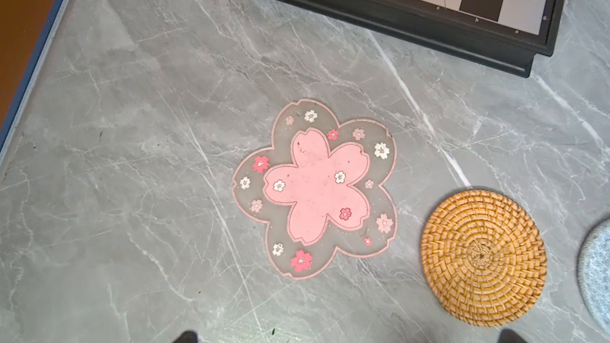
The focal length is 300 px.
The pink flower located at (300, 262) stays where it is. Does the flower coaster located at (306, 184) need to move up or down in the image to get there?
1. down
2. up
1
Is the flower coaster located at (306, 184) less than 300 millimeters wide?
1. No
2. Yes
2
